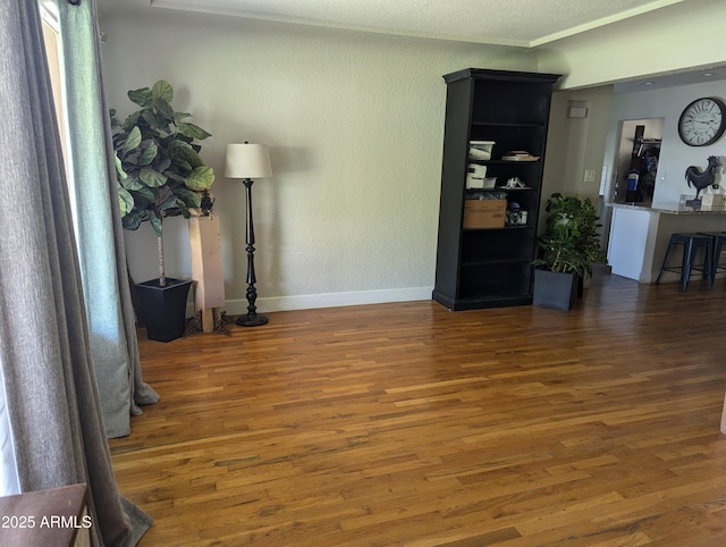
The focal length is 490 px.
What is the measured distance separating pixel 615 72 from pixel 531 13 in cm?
124

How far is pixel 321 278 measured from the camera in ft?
15.5

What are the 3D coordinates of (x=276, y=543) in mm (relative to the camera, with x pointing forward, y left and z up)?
(1855, 326, -1012)

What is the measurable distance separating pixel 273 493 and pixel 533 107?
4.28 meters

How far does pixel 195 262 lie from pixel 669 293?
5.02 m

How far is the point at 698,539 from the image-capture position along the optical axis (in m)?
1.91

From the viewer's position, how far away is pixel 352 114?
14.8 feet

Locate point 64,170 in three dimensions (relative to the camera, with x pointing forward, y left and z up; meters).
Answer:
(1.57, 0.95, 0.33)

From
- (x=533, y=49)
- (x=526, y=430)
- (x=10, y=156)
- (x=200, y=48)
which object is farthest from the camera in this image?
(x=533, y=49)

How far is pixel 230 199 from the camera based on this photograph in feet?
14.0

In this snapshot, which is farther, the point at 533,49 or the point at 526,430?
the point at 533,49

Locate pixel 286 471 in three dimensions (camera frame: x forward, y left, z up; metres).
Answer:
(2.28, 0.35, -0.91)

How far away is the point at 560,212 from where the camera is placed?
500 cm

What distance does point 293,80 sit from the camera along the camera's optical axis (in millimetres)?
4258

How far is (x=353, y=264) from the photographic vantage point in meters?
4.80

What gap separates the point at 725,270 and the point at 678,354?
325 cm

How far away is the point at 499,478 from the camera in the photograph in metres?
2.26

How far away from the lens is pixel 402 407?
289cm

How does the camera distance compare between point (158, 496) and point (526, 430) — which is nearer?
point (158, 496)

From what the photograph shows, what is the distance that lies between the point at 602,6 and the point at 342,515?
3.52 meters

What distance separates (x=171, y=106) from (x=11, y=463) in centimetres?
322

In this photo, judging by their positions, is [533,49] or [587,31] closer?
[587,31]

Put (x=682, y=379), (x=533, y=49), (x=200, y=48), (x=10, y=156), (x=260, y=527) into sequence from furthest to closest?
(x=533, y=49), (x=200, y=48), (x=682, y=379), (x=260, y=527), (x=10, y=156)
